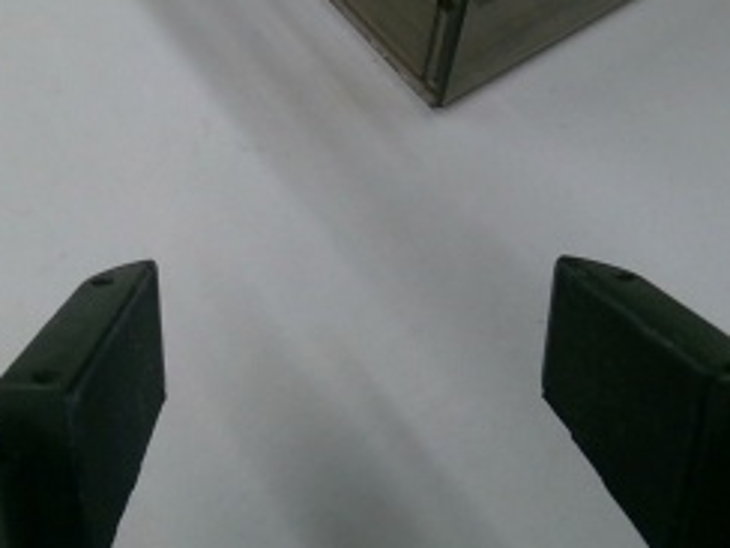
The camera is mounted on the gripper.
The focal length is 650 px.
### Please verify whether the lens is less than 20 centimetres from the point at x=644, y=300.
yes

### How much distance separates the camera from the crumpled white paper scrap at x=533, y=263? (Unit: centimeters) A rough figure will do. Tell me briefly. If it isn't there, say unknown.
unknown

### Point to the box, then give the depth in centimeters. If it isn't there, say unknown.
x=447, y=4, 15 centimetres

